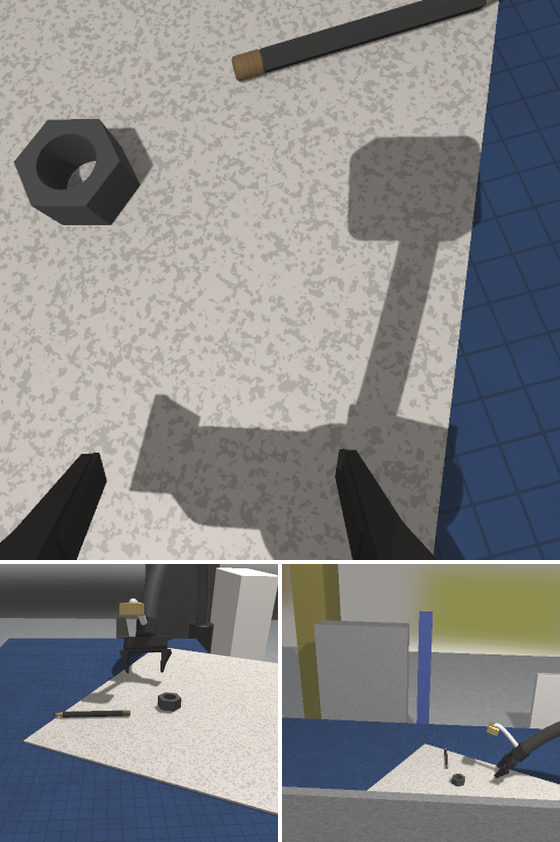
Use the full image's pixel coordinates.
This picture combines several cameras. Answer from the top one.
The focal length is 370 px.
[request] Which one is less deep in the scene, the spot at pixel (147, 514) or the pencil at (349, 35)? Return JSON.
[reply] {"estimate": "spot at pixel (147, 514)"}
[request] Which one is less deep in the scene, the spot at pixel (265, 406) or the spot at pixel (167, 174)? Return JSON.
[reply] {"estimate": "spot at pixel (265, 406)"}
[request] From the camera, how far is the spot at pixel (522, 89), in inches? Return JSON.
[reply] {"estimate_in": 6.7}
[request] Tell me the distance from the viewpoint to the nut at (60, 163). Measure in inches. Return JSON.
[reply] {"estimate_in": 6.2}
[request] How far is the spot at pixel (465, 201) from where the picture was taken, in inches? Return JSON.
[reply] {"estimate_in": 6.1}
